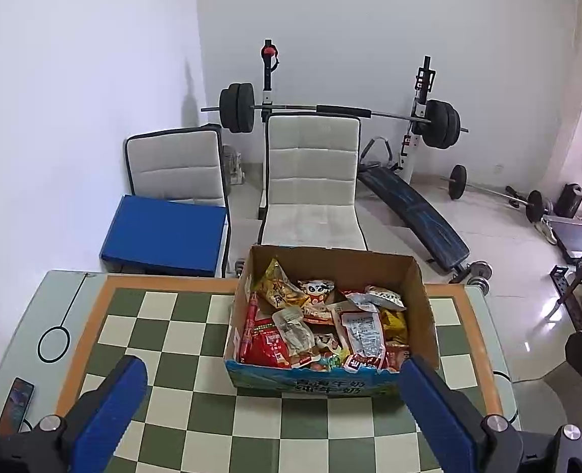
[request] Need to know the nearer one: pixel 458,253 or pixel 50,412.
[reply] Closer: pixel 50,412
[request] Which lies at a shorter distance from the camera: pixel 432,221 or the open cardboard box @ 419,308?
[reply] the open cardboard box @ 419,308
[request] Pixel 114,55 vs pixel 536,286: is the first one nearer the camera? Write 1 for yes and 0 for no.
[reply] 1
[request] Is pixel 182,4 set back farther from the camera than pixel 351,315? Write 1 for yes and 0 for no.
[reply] 1
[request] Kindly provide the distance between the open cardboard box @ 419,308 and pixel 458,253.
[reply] Estimated: 55.6 inches.
